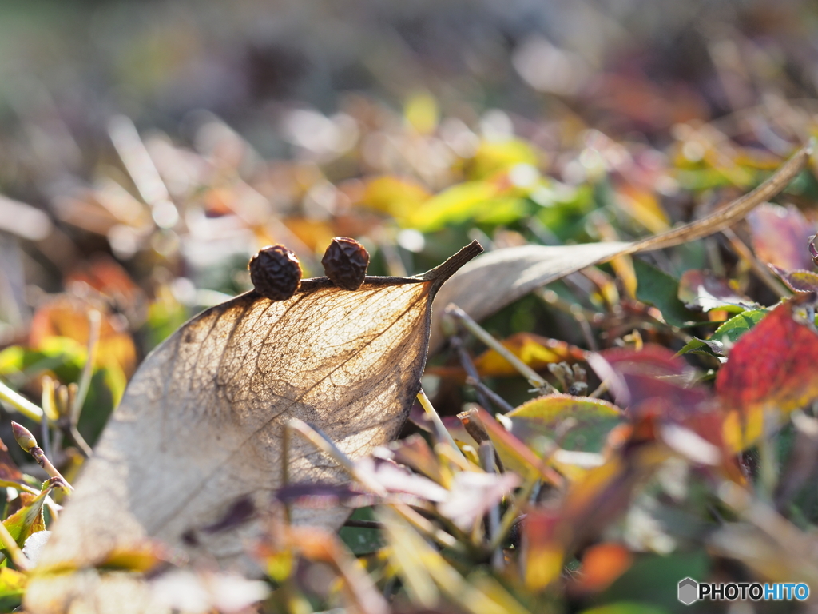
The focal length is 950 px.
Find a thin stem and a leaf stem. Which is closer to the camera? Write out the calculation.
Thin stem: at (496, 508), depth: about 10.1 cm
Leaf stem: at (89, 365), depth: about 14.0 cm
Comparison: 10.1 < 14.0
Closer to the camera: thin stem
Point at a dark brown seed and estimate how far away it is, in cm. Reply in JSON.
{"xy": [275, 273], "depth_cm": 10.3}
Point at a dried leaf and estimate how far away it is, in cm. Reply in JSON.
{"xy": [245, 412], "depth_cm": 11.1}
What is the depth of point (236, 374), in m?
0.11
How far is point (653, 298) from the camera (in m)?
0.13
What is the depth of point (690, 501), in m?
0.09
